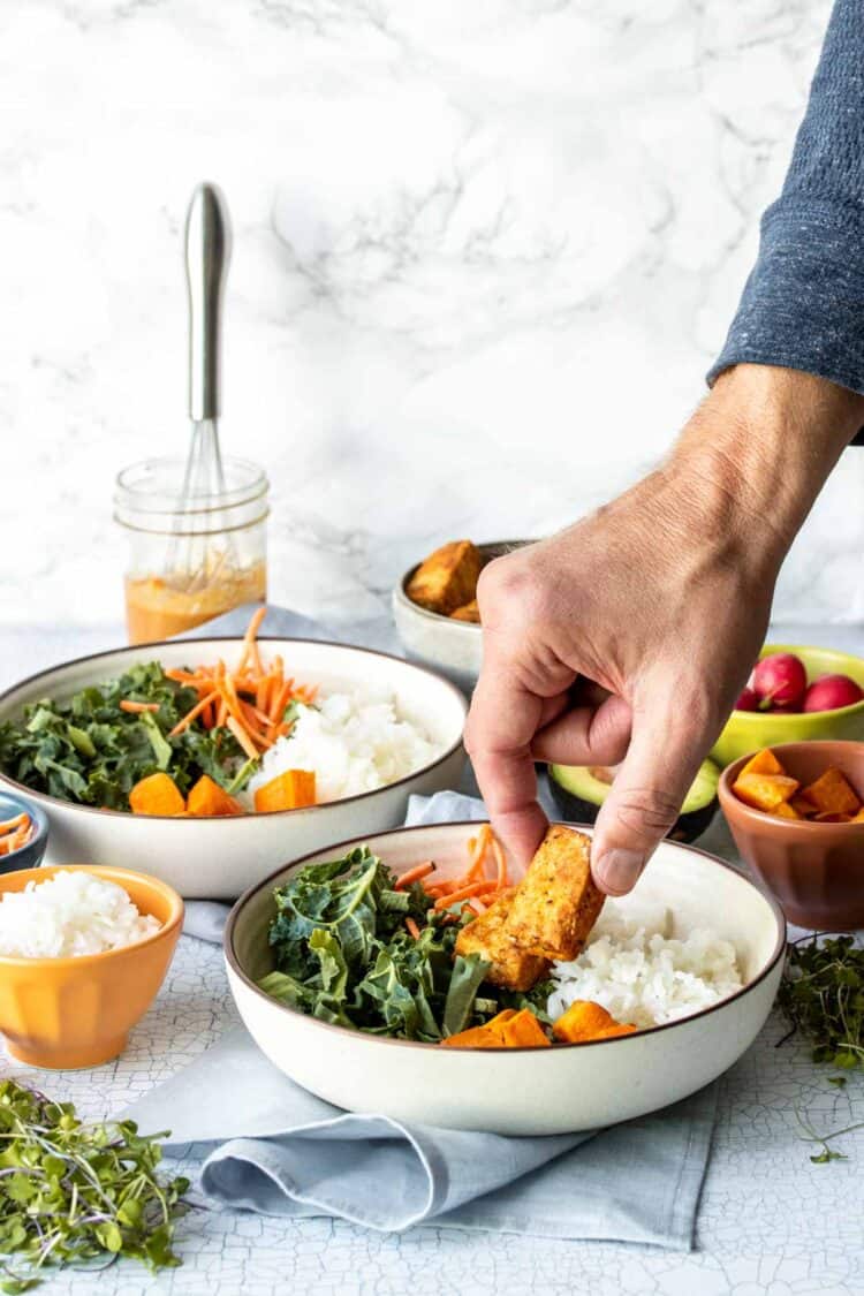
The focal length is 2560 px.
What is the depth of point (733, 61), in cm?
134.4
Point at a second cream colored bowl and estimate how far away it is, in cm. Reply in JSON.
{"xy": [521, 1071], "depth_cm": 84.4}
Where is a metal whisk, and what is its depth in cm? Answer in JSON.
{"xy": [205, 402], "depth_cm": 132.2}
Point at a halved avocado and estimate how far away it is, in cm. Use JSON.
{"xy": [597, 787], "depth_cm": 107.1}
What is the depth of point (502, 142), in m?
1.352
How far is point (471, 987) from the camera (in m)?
0.900
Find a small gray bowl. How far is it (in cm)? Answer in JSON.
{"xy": [445, 631], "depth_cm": 120.0}
